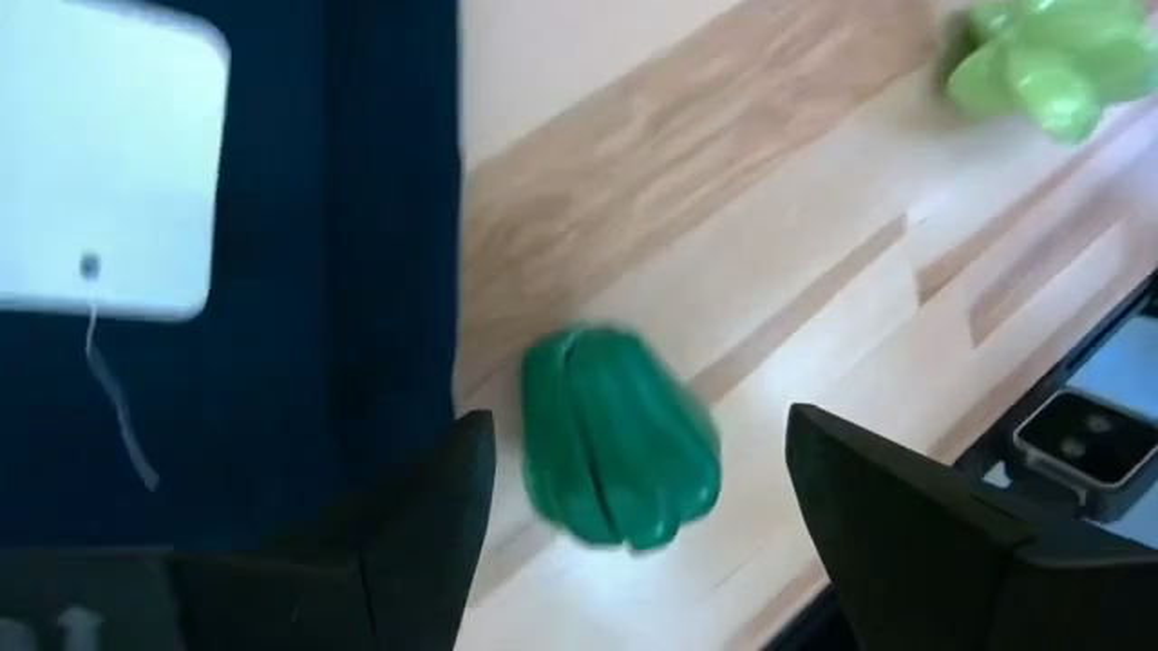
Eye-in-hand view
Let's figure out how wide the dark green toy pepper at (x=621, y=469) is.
My estimate is 4.5 cm.
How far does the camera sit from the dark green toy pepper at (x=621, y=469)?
It's roughly 12.9 cm from the lens.
